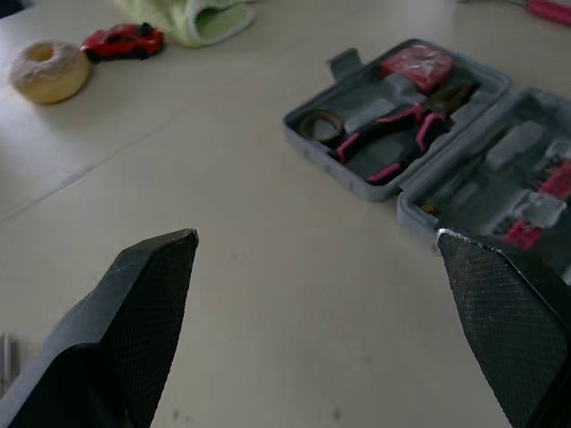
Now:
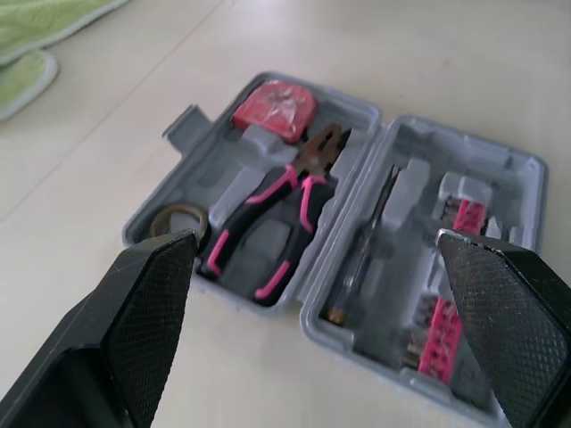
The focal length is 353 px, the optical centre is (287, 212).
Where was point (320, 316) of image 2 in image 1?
[415, 203]
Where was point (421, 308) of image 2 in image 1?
[502, 224]
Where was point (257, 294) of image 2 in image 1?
[369, 178]
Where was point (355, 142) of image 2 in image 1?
[480, 99]
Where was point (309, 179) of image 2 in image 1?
[431, 115]
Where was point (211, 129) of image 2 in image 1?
[361, 69]
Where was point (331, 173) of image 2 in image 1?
[451, 117]
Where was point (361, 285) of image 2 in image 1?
[454, 195]
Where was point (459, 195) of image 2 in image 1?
[566, 155]
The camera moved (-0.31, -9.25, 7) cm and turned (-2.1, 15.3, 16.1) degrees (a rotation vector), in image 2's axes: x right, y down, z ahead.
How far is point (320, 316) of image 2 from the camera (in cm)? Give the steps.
Match in image 1: (415, 203)
Lens distortion: small
With the camera's turn undone = (415, 203) rotated by (2.1, -15.3, -16.1) degrees = (308, 170)
Shift in y = 170 − 316 = -146 px
Pixels from centre = 170 − 212 = -42 px
Depth = (focal length × move down − pixels from centre × move ahead) ÷ shift = (353 × (-9.25) − (-42) × 7) ÷ (-146) = (-3265.25 − (-294)) ÷ (-146) = -2971.25 ÷ (-146) = 20.4 cm
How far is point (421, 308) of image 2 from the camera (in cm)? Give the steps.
Match in image 1: (502, 224)
Lens distortion: small
With the camera's turn undone = (502, 224) rotated by (2.1, -15.3, -16.1) degrees = (384, 169)
Shift in y = 169 − 308 = -139 px
Pixels from centre = 169 − 212 = -43 px
Depth = (focal length × move down − pixels from centre × move ahead) ÷ shift = (353 × (-9.25) − (-43) × 7) ÷ (-139) = (-3265.25 − (-301)) ÷ (-139) = -2964.25 ÷ (-139) = 21.3 cm
